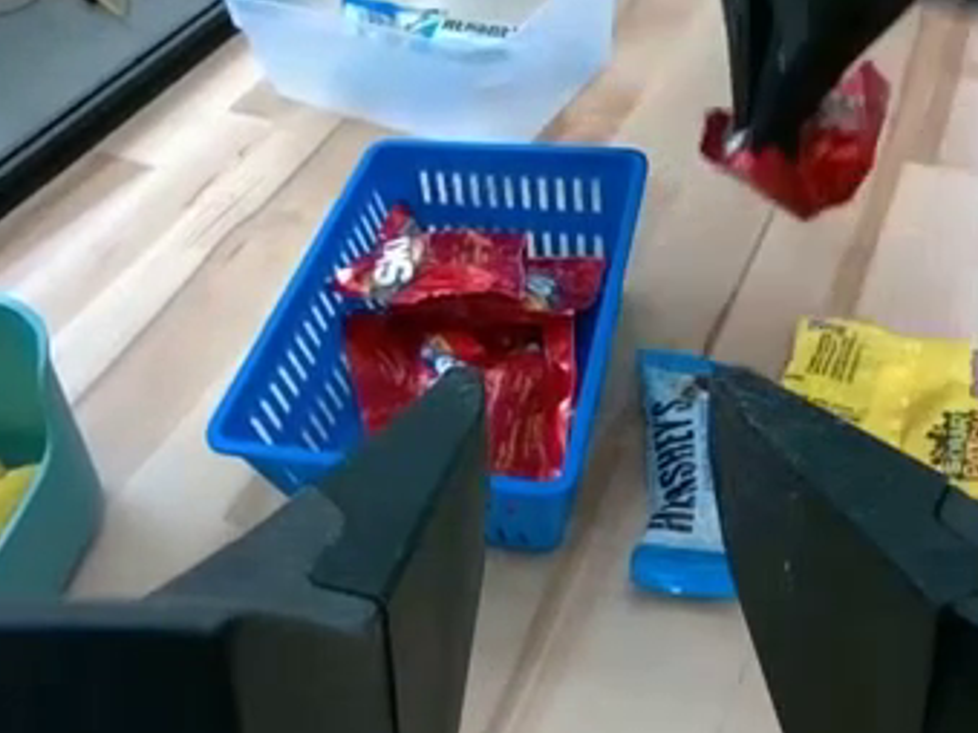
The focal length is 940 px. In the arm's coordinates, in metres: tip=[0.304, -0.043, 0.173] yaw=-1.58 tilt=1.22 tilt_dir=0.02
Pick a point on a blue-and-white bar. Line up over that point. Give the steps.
Blue-and-white bar: pixel (676, 471)
Spot straight below the gripper: below the image
Error right in the image ≈ 0.026 m
Error up in the image ≈ 0.108 m
Image right, in the arm's axes = (cos(yaw), sin(yaw)) = (cos(-1.58), sin(-1.58)) = (-0.009, -1.000)
Image up, in the arm's axes = (-sin(yaw), cos(yaw)) = (1.000, -0.009)
Move = error right × image right + error up × image up = 0.026 × (-0.009, -1.000) + 0.108 × (1.000, -0.009) = (0.108, -0.027) m
New position = tip + move = (0.304, -0.043) + (0.108, -0.027) = (0.412, -0.070) m
Distance to move = √(0.108² + (-0.027)²) = 0.111 m
Lined up before moving (within 0.02 m)? 0.111 ≥ 0.02, so no
